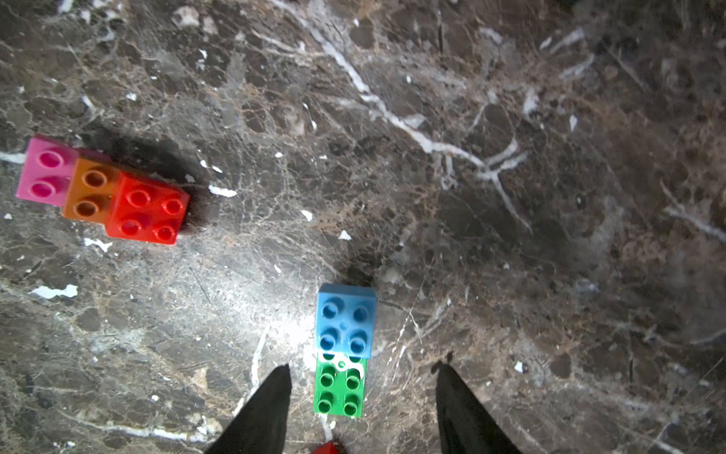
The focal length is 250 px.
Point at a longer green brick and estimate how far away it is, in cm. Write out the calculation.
Location: (340, 389)
Endpoints: (315, 382), (364, 387)
Span in the image = √((364 − 315)² + (387 − 382)²) = 49 px
Physical span ≈ 2.9 cm
Depth = focal length × physical span ÷ span in the image = 250 × 2.9 ÷ 49 = 14.8 cm
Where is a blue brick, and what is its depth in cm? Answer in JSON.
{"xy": [346, 320], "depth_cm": 13.6}
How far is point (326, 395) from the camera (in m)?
0.15
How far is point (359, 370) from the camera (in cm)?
15.2
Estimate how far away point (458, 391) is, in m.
0.08
